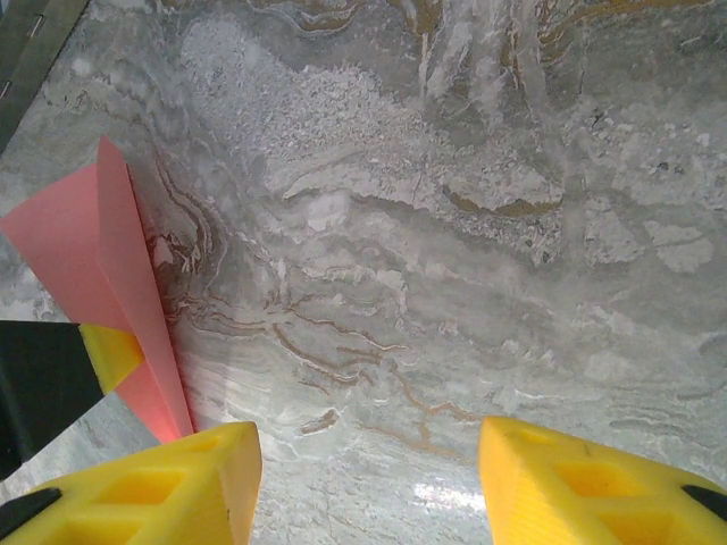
The picture puts point [437, 491] at a depth of 0.162 metres.
The distance between the lens and point [682, 30] is 0.116 metres.
Between point [477, 63] and point [202, 350], the object deeper in the scene is point [202, 350].
The distance from the camera to point [273, 142] is 0.208 metres.
distance from point [682, 30] to point [465, 359] is roughly 0.113 metres
As far as I can tell, point [406, 460] is 0.169 metres from the camera.
